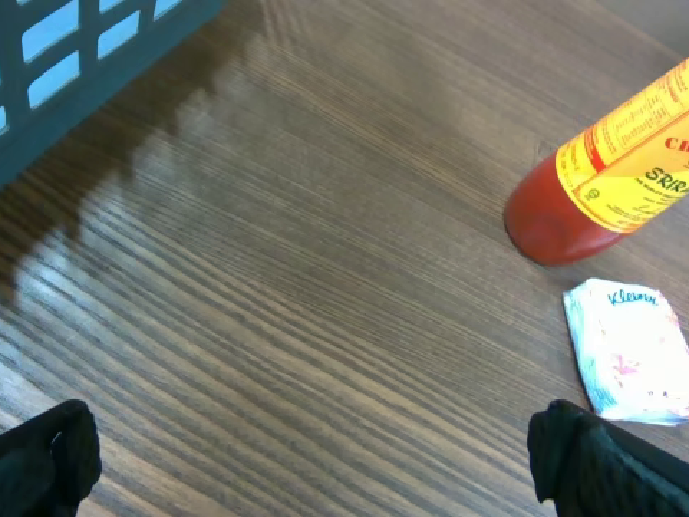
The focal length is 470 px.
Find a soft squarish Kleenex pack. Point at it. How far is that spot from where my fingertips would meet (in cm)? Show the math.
Where the fingertips would meet: at (317, 425), depth ≈ 9.5 cm
Soft squarish Kleenex pack: at (643, 385), depth ≈ 23.1 cm
Forward = object depth − fingertip depth = 23.1 − 9.5 = 13.6 cm
Right of the fingertips ≈ 16.2 cm
Down from the fingertips ≈ 2.9 cm
Total distance = √(forward² + right² + down²) = √(13.6² + 16.2² + 2.9²) = 21.3 cm
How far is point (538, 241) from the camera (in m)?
0.270
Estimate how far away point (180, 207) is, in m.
0.222
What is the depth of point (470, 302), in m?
0.253
